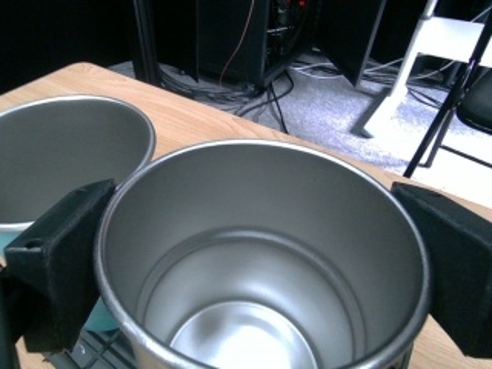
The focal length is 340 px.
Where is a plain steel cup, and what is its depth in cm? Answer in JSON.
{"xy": [263, 269], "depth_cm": 12.3}
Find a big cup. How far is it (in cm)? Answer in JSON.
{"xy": [66, 142], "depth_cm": 17.7}
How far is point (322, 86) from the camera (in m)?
1.76
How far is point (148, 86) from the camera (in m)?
0.51
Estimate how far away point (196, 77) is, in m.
1.55
